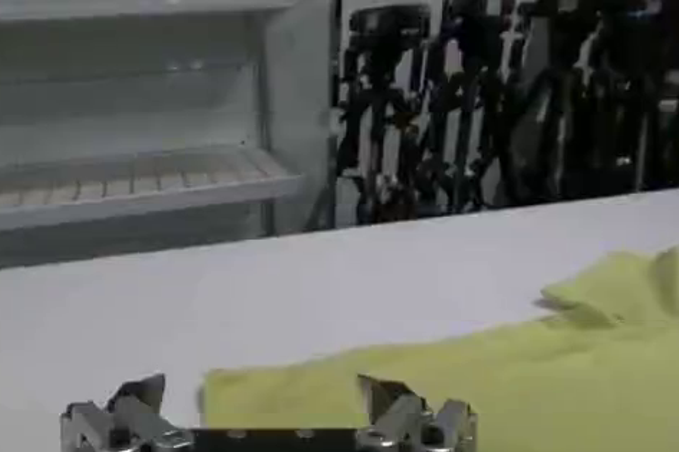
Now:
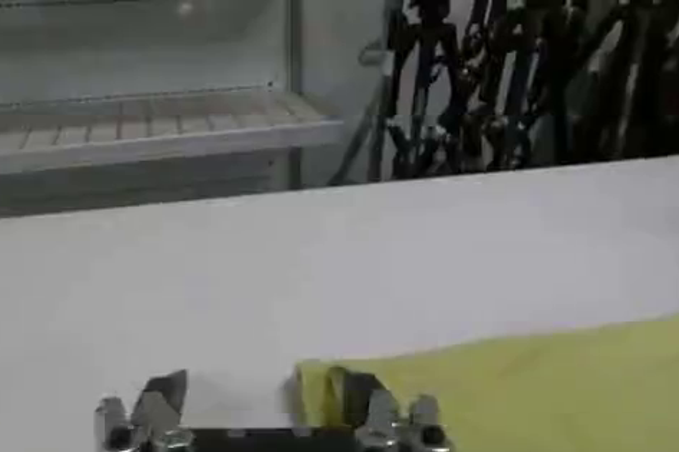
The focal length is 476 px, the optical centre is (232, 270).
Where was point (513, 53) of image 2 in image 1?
[456, 111]
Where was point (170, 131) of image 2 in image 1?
[150, 188]
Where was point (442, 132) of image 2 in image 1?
[396, 181]
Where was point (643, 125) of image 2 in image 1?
[577, 170]
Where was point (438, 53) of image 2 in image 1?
[389, 113]
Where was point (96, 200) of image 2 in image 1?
[87, 250]
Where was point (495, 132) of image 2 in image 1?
[447, 180]
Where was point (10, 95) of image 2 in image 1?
[8, 159]
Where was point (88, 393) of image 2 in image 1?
[64, 395]
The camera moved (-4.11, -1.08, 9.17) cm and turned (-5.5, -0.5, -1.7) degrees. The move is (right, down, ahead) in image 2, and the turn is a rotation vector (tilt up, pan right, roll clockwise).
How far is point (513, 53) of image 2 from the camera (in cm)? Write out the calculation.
Same point in image 1: (456, 111)
Lens distortion: small
Corrected for the turn = (456, 111) rotated by (5.5, 0.5, 1.7) degrees = (475, 65)
Shift in x = 475 - 513 = -38 px
Pixels from centre = 475 - 232 = 243 px
Depth = (focal length * move right - pixels from centre * move ahead) / shift = (476 * (-4.11) - 243 * 9.17) / (-38) = (-1956.36 - 2228.31) / (-38) = -4184.67 / (-38) = 110.1 cm
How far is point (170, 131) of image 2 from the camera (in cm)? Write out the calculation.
Same point in image 1: (150, 188)
Lens distortion: small
Corrected for the turn = (150, 188) rotated by (5.5, 0.5, 1.7) degrees = (156, 138)
Shift in x = 156 - 170 = -14 px
Pixels from centre = 156 - 232 = -76 px
Depth = (focal length * move right - pixels from centre * move ahead) / shift = (476 * (-4.11) - (-76) * 9.17) / (-14) = (-1956.36 - (-696.92)) / (-14) = -1259.44 / (-14) = 90.0 cm
